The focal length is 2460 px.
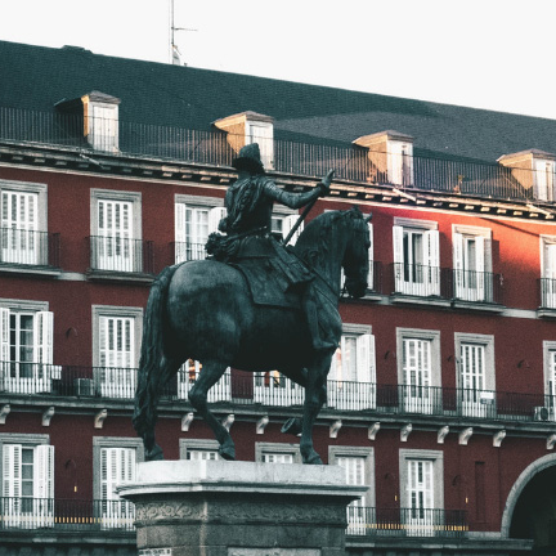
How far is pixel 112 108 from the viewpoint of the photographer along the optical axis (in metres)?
61.7

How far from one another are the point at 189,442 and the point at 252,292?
1492 inches

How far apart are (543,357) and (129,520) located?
48.5 feet

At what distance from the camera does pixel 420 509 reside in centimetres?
6520

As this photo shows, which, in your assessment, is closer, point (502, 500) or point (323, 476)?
point (323, 476)

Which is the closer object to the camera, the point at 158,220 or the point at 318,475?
the point at 318,475

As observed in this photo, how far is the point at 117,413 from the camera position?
197 feet

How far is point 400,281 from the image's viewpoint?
65526 millimetres

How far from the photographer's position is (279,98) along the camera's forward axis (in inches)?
2709

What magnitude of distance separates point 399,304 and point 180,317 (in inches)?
1652

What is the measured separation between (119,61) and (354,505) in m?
13.5

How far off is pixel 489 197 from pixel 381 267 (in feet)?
14.3

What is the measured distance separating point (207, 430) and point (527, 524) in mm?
12042

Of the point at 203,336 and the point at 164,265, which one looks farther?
the point at 164,265

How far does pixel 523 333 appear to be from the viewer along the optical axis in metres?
68.0

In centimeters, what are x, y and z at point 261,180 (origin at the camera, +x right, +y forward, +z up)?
(-16, 2411, 95)

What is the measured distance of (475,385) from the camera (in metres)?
67.0

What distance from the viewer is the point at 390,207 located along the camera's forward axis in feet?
215

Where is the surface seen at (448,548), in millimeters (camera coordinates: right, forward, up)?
(4452, 64495, -7068)

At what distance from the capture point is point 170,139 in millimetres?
63353

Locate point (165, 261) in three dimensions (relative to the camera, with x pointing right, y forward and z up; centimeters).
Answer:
(-284, 6194, 41)
